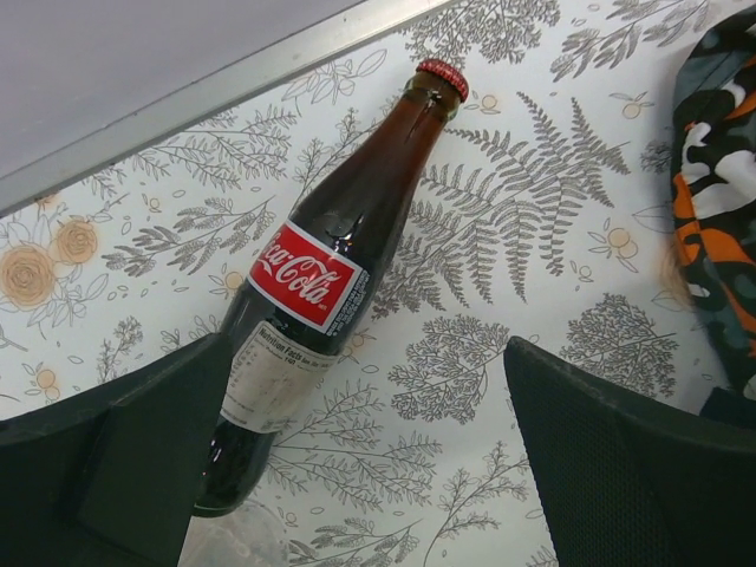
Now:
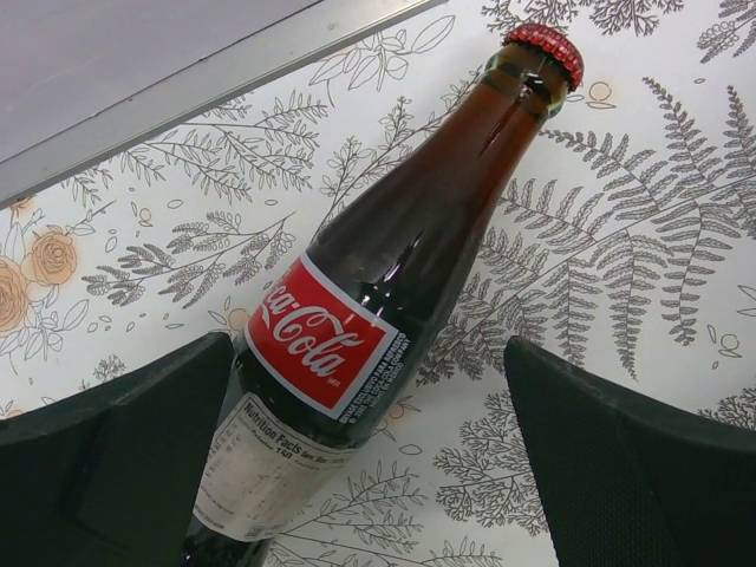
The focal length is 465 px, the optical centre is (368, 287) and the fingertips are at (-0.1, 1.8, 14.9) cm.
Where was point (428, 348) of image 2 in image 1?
[379, 290]
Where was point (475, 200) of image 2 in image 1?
[404, 180]
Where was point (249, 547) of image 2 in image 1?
[262, 440]
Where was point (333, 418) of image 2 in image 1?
[323, 332]
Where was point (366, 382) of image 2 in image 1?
[343, 305]
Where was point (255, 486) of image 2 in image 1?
[269, 387]
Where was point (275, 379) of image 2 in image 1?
[281, 309]
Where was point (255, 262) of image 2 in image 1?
[245, 235]
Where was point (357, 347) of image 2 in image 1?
[336, 281]
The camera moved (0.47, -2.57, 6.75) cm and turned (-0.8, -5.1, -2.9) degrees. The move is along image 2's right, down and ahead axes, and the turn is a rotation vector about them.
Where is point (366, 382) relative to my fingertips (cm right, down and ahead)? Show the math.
Match in image 1: (343, 305)
Lens distortion: small
With the camera's turn undone = (343, 305) rotated by (0.8, 5.1, 2.9) degrees = (384, 298)
Shift in y = 298 - 382 = -84 px
Pixels from centre = 298 - 287 = 11 px
Depth = (focal length * move down - pixels from centre * move ahead) / shift = (465 * (-2.57) - 11 * 6.75) / (-84) = (-1195.05 - 74.25) / (-84) = -1269.3 / (-84) = 15.1 cm
Right of the camera = (x - centre x) * depth / focal length = (366 - 368) * 15.1 / 465 = -0.1 cm
Down from the camera = (y - centre y) * depth / focal length = (382 - 287) * 15.1 / 465 = 3.1 cm
Offset = (right, down, depth) - fingertips = (-0.1, 3.1, 15.1) - (-0.1, 1.8, 14.9) = (0.0, 1.3, 0.2) cm
Between the fingers? yes
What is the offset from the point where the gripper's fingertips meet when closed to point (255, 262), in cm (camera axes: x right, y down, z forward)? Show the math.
Match in image 1: (245, 235)
Lens distortion: small
With the camera's turn undone = (245, 235) rotated by (0.8, 5.1, 2.9) degrees = (291, 224)
Shift in y = 224 - 262 = -38 px
Pixels from centre = 224 - 287 = -63 px
Depth = (focal length * move down - pixels from centre * move ahead) / shift = (465 * (-2.57) - (-63) * 6.75) / (-38) = (-1195.05 - (-425.25)) / (-38) = -769.8 / (-38) = 20.3 cm
Right of the camera = (x - centre x) * depth / focal length = (255 - 368) * 20.3 / 465 = -4.9 cm
Down from the camera = (y - centre y) * depth / focal length = (262 - 287) * 20.3 / 465 = -1.1 cm
Offset = (right, down, depth) - fingertips = (-4.9, -1.1, 20.3) - (-0.1, 1.8, 14.9) = (-4.8, -2.9, 5.4) cm
Between the fingers? no
